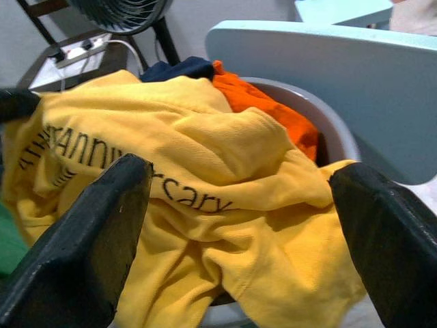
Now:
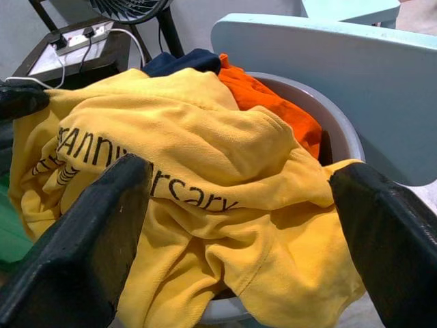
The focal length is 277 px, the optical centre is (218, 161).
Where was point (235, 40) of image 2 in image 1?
[229, 46]
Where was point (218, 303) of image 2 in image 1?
[217, 309]
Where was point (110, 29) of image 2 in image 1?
[108, 40]
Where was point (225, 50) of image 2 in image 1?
[219, 57]
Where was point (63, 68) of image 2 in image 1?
[62, 81]
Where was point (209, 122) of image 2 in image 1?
[203, 127]
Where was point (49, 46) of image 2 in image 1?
[48, 59]
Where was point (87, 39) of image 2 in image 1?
[85, 52]
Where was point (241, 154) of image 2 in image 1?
[234, 154]
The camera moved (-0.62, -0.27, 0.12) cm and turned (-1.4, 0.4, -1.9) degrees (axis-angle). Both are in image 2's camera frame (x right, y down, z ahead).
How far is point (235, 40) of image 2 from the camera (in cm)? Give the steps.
In image 1: (229, 46)
Lens distortion: small
With the camera's turn undone = (229, 46) rotated by (1.4, -0.4, 1.9) degrees = (231, 38)
Parallax in x = 231 - 235 = -4 px, too small to triangulate
Estimated depth ≈ 41.7 cm
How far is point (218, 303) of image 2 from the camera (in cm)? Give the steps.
In image 1: (217, 309)
Lens distortion: small
With the camera's turn undone = (217, 309) rotated by (1.4, -0.4, 1.9) degrees = (210, 300)
Parallax in x = 210 - 218 = -8 px, too small to triangulate
Estimated depth ≈ 21.5 cm
